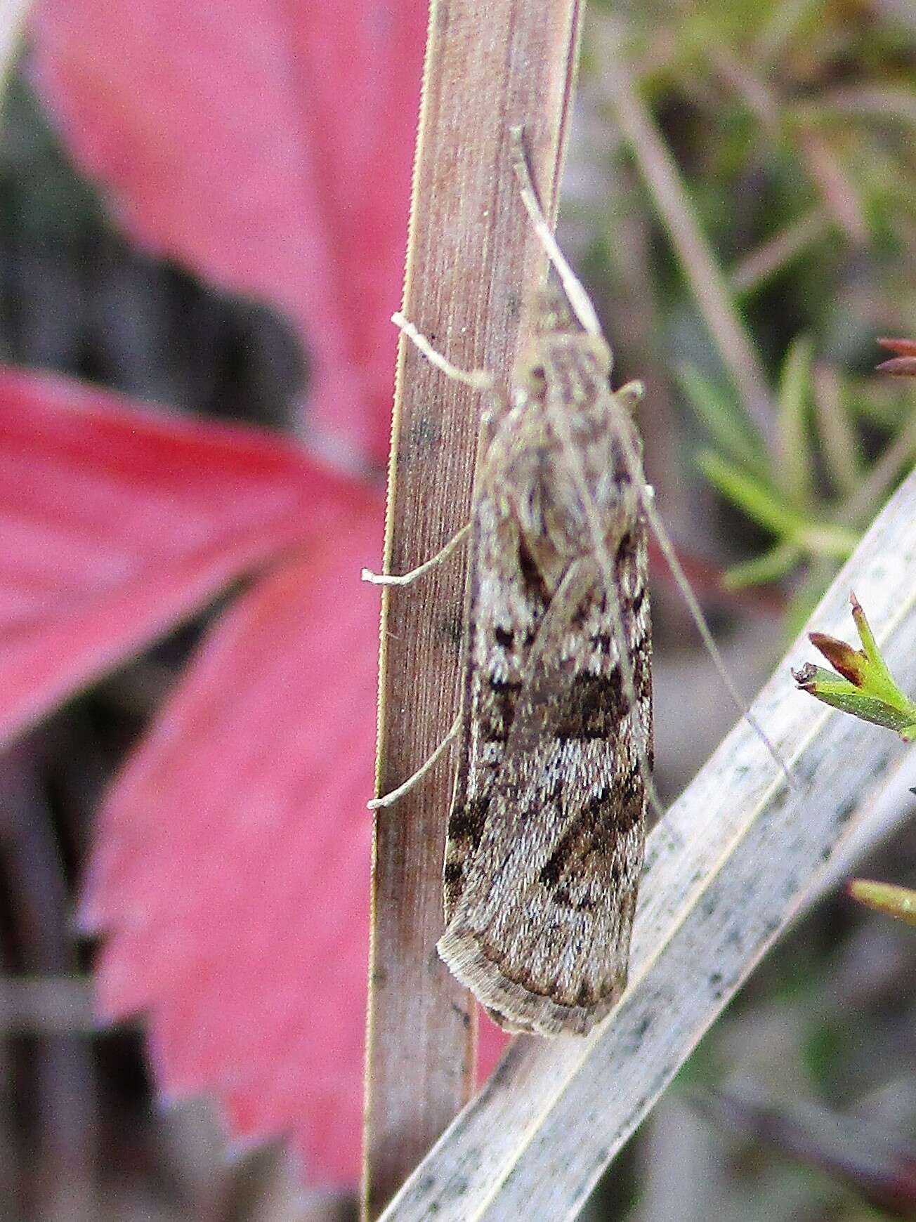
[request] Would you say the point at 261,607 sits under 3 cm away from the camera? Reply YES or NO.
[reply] NO
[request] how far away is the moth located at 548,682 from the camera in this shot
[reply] about 3.9 cm
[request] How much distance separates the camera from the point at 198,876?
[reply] about 5.0 cm
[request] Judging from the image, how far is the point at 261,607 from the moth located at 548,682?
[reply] about 1.4 cm
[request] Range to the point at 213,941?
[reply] about 5.0 cm
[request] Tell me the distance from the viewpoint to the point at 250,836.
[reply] about 5.0 cm
